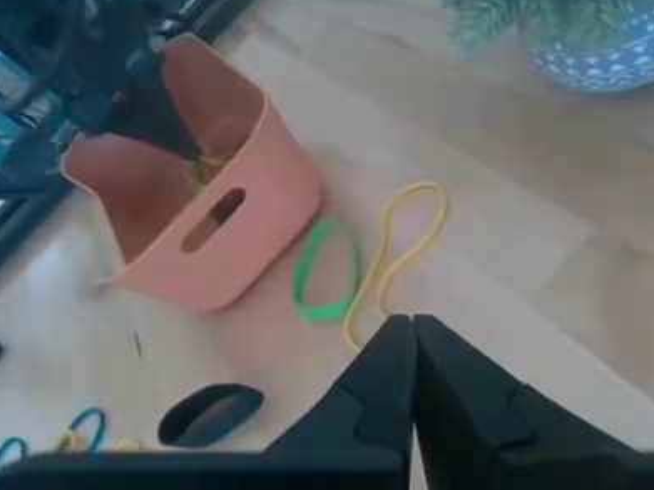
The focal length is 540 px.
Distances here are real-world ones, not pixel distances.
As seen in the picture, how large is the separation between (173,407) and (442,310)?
0.16 metres

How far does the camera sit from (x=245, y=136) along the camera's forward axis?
0.45m

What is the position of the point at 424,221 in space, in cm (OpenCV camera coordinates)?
(5.4, -1.3, 29.9)

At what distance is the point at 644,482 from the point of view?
3.5 cm

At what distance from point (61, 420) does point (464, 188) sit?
324 mm

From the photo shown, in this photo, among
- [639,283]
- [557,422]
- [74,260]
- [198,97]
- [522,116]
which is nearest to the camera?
[557,422]

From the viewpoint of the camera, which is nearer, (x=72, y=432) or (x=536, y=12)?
(x=536, y=12)

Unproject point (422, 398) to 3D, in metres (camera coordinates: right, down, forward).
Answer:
(0.017, 0.027, 0.093)

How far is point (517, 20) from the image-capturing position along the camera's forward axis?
0.23 meters

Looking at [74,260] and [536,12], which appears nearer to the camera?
[536,12]

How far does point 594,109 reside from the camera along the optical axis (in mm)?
272

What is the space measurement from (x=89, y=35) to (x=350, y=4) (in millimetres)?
233

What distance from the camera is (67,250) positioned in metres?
0.53

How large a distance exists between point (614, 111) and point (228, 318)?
25.2 centimetres

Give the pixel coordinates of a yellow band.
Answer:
(388,273)

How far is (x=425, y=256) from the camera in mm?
286

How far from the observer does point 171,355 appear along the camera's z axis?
0.36 metres

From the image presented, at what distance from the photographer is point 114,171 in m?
0.45
